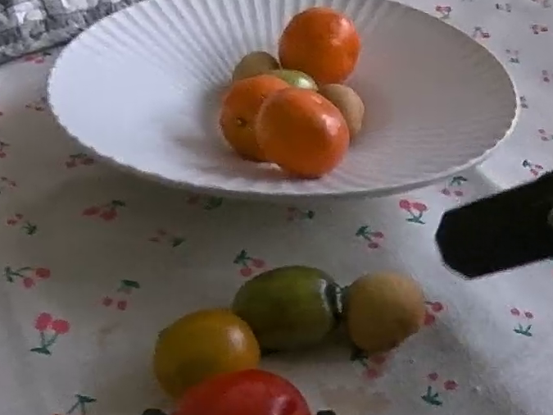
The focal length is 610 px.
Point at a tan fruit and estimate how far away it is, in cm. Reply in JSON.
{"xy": [384, 312], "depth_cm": 18.9}
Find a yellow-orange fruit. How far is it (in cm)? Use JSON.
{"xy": [206, 351], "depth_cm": 17.7}
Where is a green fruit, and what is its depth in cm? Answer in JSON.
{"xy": [287, 306], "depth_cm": 18.9}
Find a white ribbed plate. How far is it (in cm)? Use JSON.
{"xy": [118, 91], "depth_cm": 27.2}
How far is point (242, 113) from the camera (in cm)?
24.5
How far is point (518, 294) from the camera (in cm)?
21.3
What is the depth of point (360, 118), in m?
0.267
